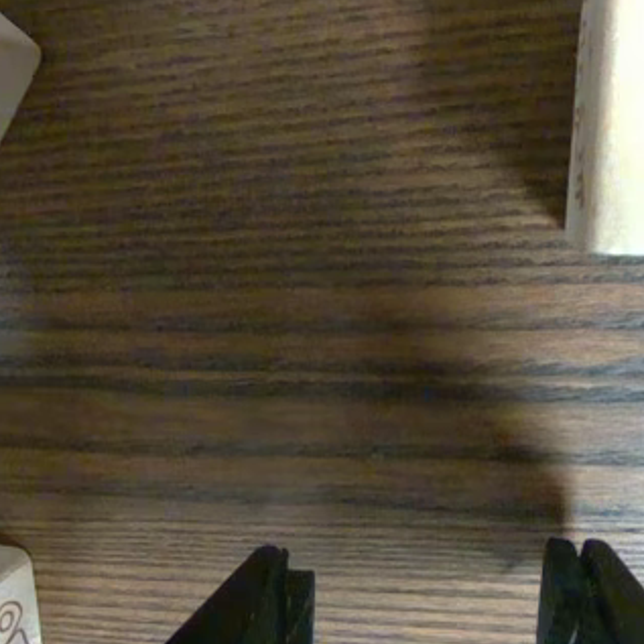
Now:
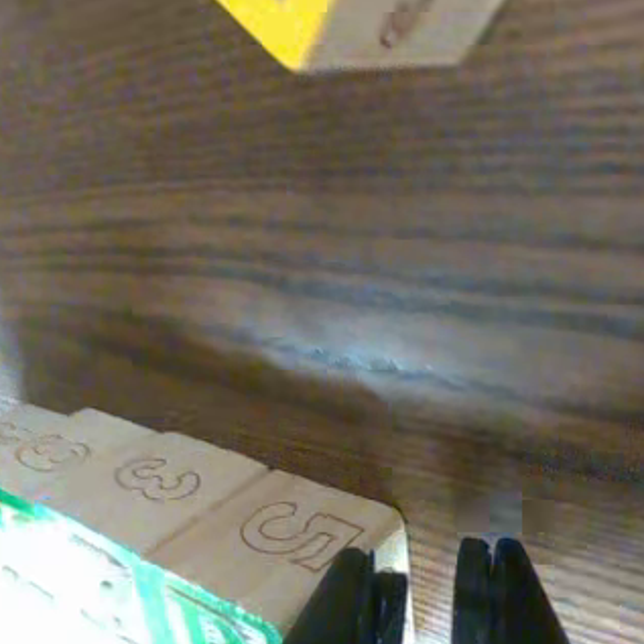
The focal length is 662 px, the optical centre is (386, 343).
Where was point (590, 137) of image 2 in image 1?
[59, 254]
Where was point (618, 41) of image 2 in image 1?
[64, 193]
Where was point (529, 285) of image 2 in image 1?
[38, 359]
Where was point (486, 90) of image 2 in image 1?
out of view
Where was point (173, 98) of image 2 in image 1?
out of view
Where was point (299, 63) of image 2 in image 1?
out of view
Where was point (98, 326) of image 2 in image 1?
out of view
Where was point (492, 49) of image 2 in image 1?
out of view
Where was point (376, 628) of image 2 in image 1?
on the gripper
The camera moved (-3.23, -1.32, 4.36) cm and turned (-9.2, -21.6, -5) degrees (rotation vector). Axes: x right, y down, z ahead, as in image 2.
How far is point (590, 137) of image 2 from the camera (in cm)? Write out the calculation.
In image 1: (59, 254)
Lens distortion: small
With the camera's turn undone = (59, 254) rotated by (9.2, 21.6, 5) degrees = (338, 140)
Shift in x = 338 − 590 = -252 px
Pixels from centre = 338 − 386 = -48 px
Depth = (focal length × move right − pixels from centre × move ahead) / shift = (662 × (-3.23) − (-48) × 4.36) / (-252) = (-2138.26 − (-209.28)) / (-252) = -1928.98 / (-252) = 7.7 cm
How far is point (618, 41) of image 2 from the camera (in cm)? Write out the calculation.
In image 1: (64, 193)
Lens distortion: small
With the camera's turn undone = (64, 193) rotated by (9.2, 21.6, 5) degrees = (345, 80)
Shift in x = 345 − 618 = -273 px
Pixels from centre = 345 − 386 = -41 px
Depth = (focal length × move right − pixels from centre × move ahead) / shift = (662 × (-3.23) − (-41) × 4.36) / (-273) = (-2138.26 − (-178.76)) / (-273) = -1959.5 / (-273) = 7.2 cm
